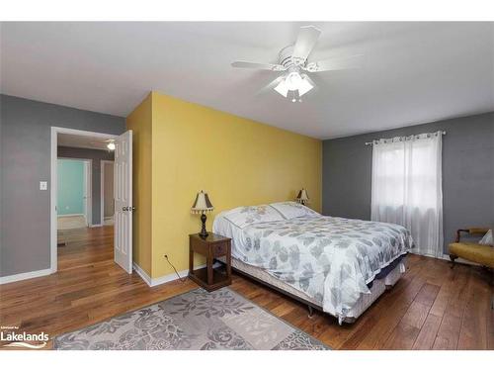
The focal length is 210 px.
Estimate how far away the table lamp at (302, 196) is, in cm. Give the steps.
Edges: (303, 188), (303, 205)
Physical span ≈ 33.5 cm
Apparent span = 205 − 188 = 17 px
Depth = focal length × physical span ÷ apparent span = 210 × 33.5 ÷ 17 = 413.8 cm
